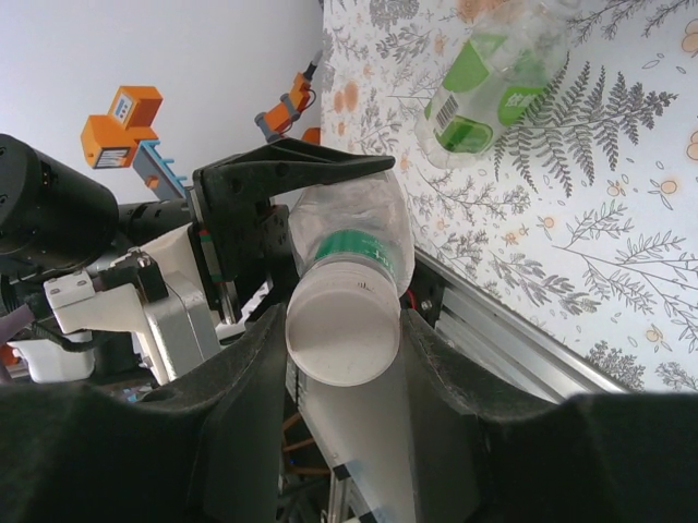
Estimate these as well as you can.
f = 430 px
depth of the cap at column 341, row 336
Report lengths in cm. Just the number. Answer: 13.8
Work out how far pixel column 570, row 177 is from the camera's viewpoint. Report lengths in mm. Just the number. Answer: 315
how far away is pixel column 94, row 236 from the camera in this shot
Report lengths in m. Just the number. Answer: 0.238
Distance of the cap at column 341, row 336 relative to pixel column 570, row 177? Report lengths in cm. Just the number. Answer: 25.7
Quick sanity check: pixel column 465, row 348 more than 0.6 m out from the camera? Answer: no
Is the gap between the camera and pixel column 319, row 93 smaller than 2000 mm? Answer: yes
